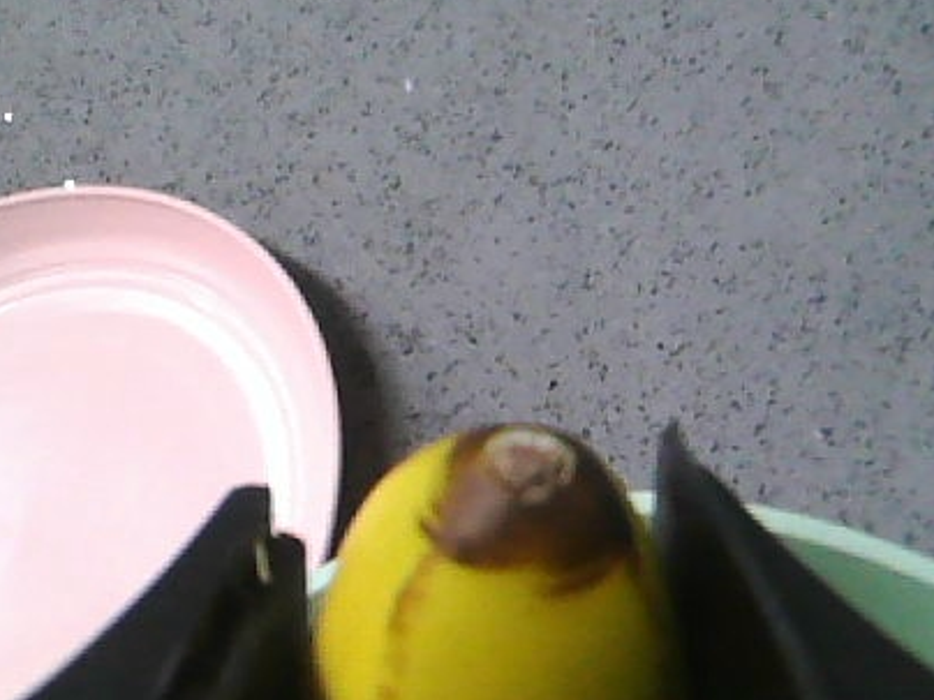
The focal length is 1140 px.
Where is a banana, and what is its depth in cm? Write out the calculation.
Location: (495, 678)
Edge pixels: (315, 629), (671, 629)
Apparent size = 671 - 315 = 356 px
True size ≈ 2.6 cm
Depth = focal length × true size / apparent size = 1140 × 2.6 / 356 = 8.3 cm
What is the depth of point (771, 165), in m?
0.318
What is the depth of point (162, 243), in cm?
33.0
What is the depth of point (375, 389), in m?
0.307
